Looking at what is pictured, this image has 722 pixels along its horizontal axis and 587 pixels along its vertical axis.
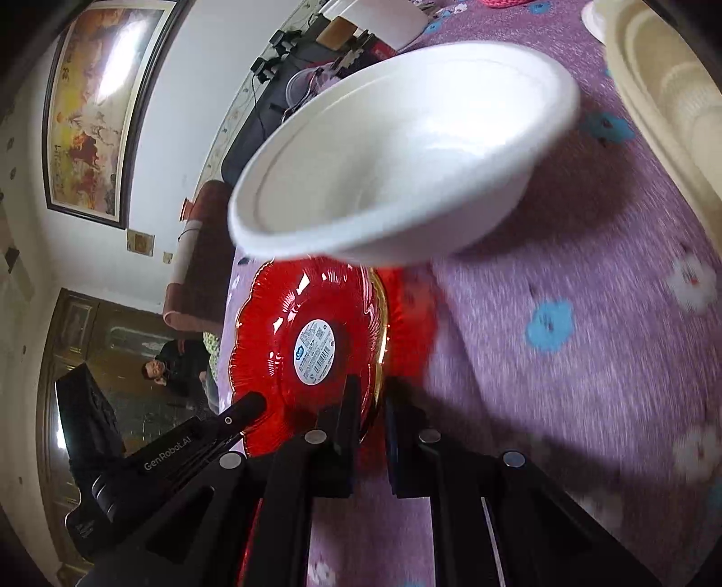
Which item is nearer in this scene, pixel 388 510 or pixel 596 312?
pixel 596 312

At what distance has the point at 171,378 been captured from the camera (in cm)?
194.4

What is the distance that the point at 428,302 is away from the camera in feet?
0.362

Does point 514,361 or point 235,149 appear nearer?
point 514,361

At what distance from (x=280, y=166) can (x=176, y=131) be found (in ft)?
5.850

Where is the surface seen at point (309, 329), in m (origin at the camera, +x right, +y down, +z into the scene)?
(-0.036, 0.011, 0.169)

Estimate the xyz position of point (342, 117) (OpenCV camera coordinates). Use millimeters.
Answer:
(-14, -100, 119)

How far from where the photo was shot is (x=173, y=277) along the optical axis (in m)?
1.125

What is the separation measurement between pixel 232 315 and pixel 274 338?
0.225 m

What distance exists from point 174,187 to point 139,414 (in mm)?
2290

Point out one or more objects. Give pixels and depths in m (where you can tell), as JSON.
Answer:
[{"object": "person", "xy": [166, 366], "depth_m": 1.911}, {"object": "white foam bowl", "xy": [406, 149]}]

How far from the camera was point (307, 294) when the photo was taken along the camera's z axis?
0.178 metres

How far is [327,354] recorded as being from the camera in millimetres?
151

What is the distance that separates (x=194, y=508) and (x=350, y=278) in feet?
0.423

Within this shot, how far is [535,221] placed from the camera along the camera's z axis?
0.080 metres

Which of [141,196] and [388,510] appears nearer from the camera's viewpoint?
[388,510]

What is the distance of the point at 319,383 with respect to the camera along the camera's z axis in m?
0.151

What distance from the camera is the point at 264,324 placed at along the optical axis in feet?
0.639
